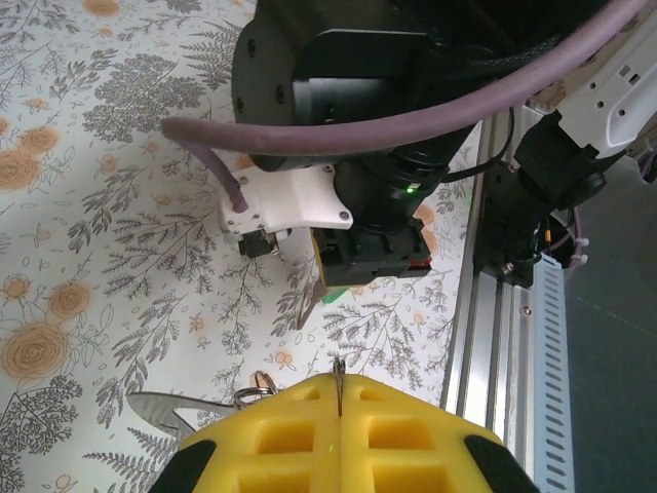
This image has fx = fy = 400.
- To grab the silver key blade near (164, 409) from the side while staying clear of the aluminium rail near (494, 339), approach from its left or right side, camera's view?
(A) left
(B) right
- (A)
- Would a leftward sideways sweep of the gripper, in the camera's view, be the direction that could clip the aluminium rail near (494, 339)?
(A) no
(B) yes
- (A)
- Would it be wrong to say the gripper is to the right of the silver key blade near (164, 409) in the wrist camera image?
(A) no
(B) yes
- (A)
